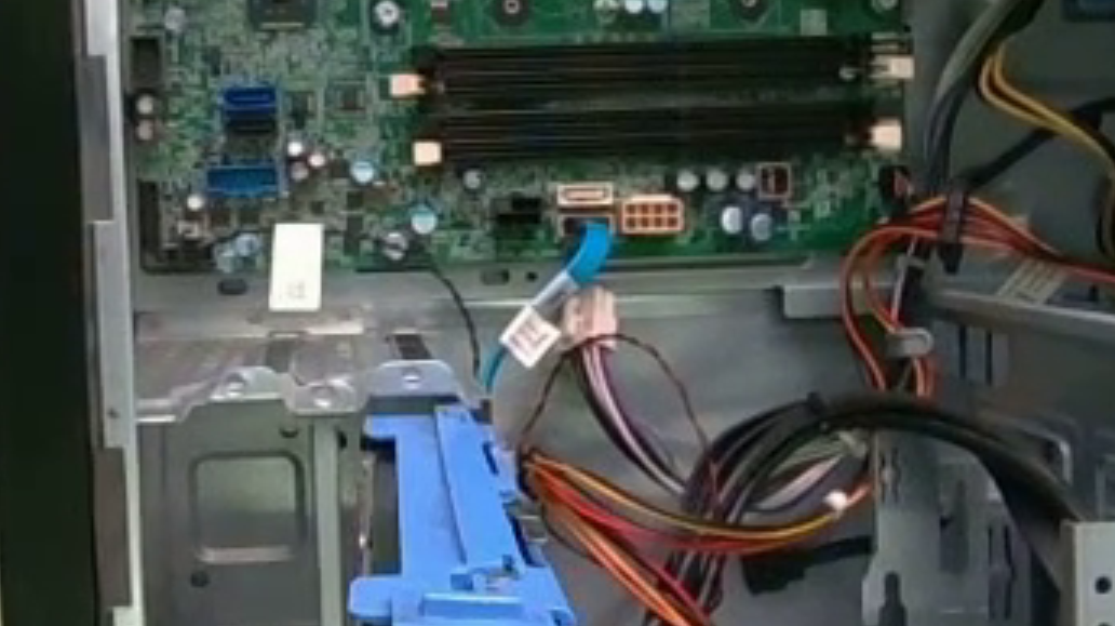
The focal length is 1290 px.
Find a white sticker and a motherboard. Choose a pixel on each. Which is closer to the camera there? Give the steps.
White sticker: pixel (296, 244), depth ≈ 34.3 cm
Motherboard: pixel (455, 11), depth ≈ 39.7 cm
Compare the depths: 34.3 < 39.7
Closer to the camera: white sticker
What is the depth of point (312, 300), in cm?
33.8
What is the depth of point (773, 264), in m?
0.412
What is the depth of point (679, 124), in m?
0.396
